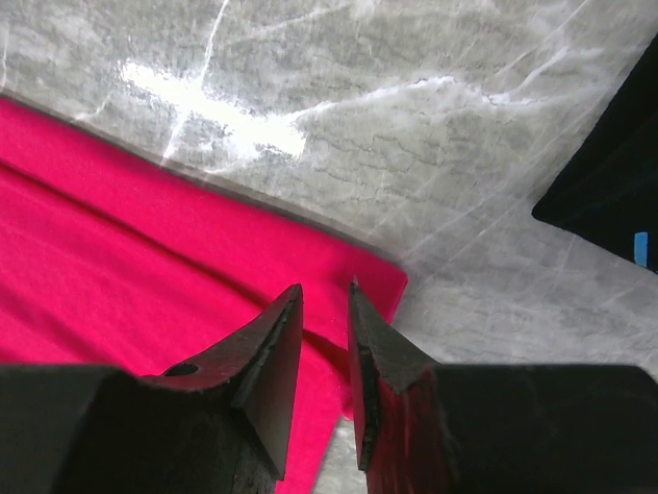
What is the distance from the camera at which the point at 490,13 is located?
0.118 meters

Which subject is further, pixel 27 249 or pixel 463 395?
pixel 27 249

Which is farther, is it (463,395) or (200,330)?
(200,330)

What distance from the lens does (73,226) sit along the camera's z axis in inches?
8.04

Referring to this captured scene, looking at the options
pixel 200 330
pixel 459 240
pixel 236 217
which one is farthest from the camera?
pixel 200 330

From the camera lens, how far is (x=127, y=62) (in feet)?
0.519

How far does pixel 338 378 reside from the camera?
20.5cm

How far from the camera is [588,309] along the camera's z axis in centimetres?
15.5

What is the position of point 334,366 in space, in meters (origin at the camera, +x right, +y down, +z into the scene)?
(0.003, 0.058, 0.201)

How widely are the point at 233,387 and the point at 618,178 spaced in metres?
0.117

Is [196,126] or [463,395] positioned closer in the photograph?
[463,395]

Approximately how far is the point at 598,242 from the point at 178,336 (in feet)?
0.653

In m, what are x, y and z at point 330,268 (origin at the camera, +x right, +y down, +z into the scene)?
(0.001, 0.009, 0.172)

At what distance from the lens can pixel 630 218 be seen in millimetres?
118

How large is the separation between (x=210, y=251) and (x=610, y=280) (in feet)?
0.535

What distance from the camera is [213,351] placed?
0.088 meters

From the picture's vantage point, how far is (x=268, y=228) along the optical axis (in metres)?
0.174

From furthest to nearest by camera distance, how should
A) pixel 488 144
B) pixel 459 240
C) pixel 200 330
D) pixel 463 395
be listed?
pixel 200 330, pixel 459 240, pixel 488 144, pixel 463 395

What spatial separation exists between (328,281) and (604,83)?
11.9cm

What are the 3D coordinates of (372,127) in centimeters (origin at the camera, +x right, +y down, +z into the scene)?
(1.5, -4.2, 14.5)

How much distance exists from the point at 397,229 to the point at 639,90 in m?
0.087

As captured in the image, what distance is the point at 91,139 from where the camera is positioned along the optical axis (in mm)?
181

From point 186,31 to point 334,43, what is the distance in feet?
0.181
